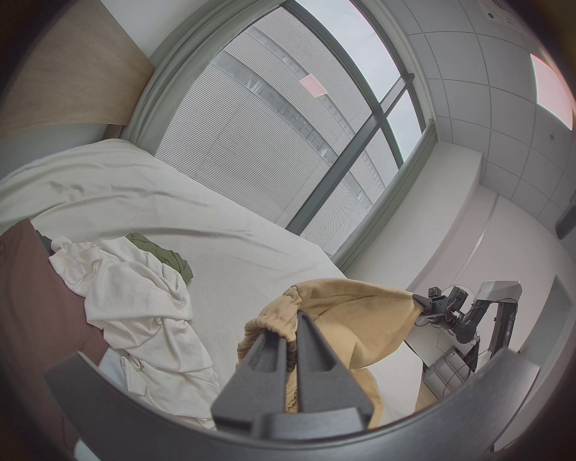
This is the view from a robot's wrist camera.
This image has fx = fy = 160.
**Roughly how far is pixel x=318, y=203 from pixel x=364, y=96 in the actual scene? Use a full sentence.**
In the real scene, pixel x=318, y=203 and pixel x=364, y=96 are separated by 1.260 meters, point to point.

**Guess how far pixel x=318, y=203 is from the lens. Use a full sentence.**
The camera is separated from pixel x=318, y=203 by 1.440 meters.

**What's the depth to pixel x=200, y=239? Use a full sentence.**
By my estimate, pixel x=200, y=239 is 0.457 meters from the camera.

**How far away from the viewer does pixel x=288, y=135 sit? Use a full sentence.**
The camera sees pixel x=288, y=135 at a depth of 1.122 meters.

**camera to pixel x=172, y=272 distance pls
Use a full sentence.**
Looking through the camera, pixel x=172, y=272 is about 0.253 meters away.

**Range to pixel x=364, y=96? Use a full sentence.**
Seen from the camera, pixel x=364, y=96 lies at a depth of 1.178 meters.

